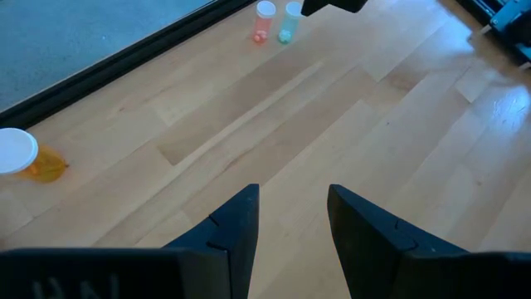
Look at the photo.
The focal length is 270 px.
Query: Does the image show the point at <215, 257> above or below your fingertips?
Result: below
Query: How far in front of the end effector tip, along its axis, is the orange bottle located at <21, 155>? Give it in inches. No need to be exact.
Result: about 6 inches
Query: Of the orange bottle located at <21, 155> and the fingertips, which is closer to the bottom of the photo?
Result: the fingertips
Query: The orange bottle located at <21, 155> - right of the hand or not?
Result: no
